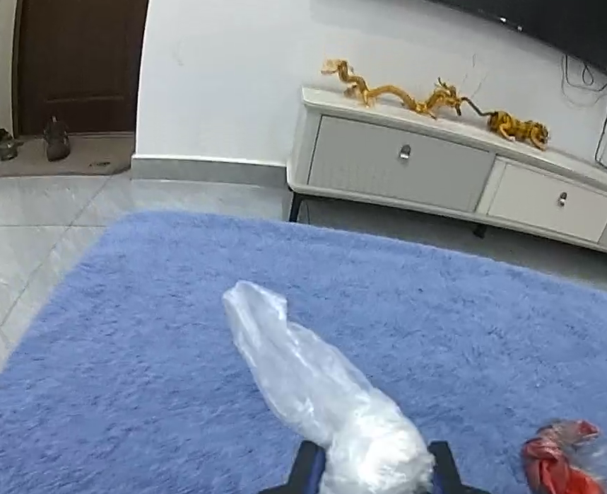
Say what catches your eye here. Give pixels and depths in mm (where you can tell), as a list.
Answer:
- blue rug (99, 400): 198 mm
- red wrapper (561, 478): 165 mm
- clear plastic bag (343, 429)

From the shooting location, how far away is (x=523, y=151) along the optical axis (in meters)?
1.345

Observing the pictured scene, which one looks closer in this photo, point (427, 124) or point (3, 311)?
point (3, 311)

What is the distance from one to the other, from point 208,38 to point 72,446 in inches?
57.82

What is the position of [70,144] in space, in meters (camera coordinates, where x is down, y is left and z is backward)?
(-0.555, 1.153, -1.888)

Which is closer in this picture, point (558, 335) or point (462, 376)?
point (462, 376)

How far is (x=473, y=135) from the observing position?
1.330 meters

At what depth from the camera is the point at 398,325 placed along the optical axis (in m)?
0.282

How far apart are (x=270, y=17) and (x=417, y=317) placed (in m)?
1.361

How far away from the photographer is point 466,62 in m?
1.422

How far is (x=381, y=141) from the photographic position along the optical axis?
1.294 meters

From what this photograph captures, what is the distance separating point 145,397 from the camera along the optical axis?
206 millimetres

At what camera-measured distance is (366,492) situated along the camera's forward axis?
0.087 meters

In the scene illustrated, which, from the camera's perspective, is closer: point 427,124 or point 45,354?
point 45,354

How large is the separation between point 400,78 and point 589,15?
0.810 meters

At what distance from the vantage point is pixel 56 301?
0.261 m

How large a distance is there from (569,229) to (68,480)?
1747mm

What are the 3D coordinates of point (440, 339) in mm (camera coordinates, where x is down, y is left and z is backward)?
(61, -92, -276)
